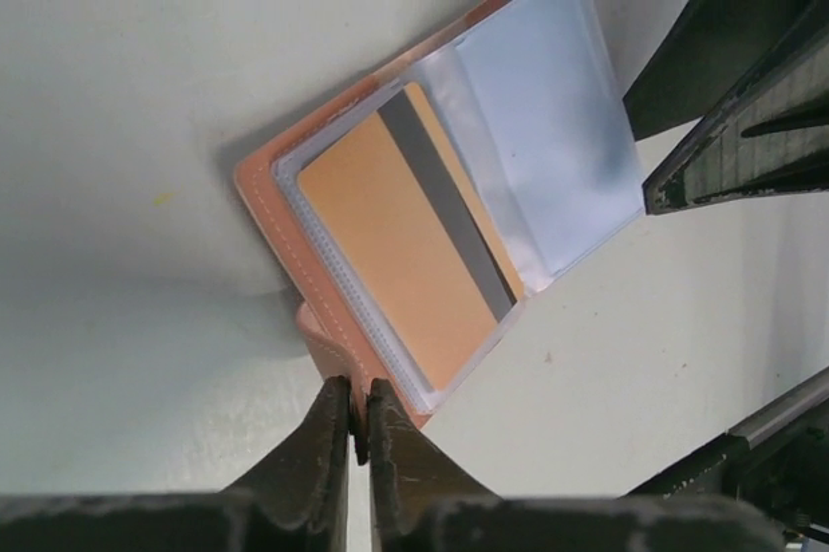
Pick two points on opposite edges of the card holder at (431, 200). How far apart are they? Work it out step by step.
Real span ~ 9.4 cm
Edges: (378, 71), (528, 297)
Span in the image = sqrt((528 - 378)**2 + (297 - 71)**2) = 271 px
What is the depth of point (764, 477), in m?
0.372
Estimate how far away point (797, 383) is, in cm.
41.1
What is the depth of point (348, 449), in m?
0.096
